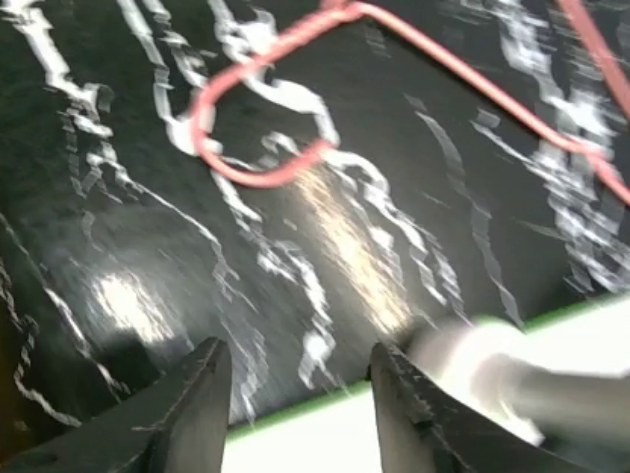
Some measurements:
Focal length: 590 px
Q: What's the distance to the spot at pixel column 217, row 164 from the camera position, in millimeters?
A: Approximately 234 mm.
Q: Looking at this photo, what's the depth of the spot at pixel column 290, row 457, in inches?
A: Approximately 8.4 in.
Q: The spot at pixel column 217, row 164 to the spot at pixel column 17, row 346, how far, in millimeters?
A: Approximately 98 mm.
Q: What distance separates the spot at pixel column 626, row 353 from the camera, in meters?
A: Approximately 0.285 m.
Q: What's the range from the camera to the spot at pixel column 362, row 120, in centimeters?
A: Approximately 26.3 cm.
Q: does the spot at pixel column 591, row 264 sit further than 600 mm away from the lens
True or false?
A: False.
